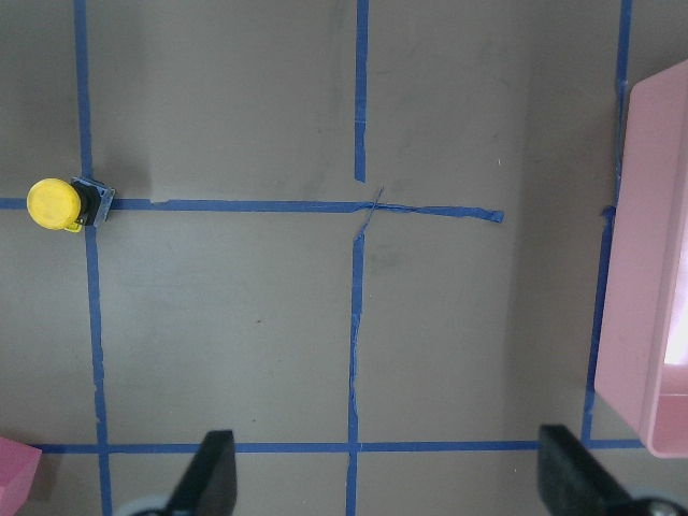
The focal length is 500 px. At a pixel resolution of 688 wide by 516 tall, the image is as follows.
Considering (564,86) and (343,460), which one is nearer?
(564,86)

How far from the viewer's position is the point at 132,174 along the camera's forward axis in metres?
0.44

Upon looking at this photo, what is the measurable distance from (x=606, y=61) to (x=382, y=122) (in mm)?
209

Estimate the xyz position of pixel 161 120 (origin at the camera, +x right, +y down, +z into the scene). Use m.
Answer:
(-0.161, -0.122, 0.437)

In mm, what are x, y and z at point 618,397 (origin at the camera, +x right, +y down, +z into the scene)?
(244, 122, 443)

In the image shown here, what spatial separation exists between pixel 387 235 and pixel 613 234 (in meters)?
0.21

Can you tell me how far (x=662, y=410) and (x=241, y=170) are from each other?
17.73 inches

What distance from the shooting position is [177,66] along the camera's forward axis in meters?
0.43

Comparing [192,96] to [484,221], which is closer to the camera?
[192,96]

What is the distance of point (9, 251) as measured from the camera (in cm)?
44.9

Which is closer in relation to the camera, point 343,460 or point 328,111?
point 328,111

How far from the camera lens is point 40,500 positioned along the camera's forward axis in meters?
0.49

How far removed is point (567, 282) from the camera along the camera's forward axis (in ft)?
1.57

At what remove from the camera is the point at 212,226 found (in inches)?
17.87

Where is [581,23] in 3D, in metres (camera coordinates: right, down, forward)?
(0.208, -0.209, 0.440)

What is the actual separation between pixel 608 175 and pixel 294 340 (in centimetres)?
33.2

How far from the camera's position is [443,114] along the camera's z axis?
1.467 ft

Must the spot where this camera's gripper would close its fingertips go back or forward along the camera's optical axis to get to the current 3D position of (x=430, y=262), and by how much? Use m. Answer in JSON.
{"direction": "forward", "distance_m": 0.308}

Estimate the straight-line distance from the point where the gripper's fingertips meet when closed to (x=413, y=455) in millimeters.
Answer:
370

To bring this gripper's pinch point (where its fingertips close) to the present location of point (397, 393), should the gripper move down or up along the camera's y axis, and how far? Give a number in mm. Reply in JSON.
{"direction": "down", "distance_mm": 73}

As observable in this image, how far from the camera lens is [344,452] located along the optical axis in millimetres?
496

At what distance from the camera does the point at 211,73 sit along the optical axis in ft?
1.42

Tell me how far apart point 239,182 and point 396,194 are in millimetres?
142

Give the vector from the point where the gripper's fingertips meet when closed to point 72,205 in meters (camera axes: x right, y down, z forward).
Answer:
(-0.214, -0.098, 0.209)

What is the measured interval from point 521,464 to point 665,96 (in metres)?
0.37
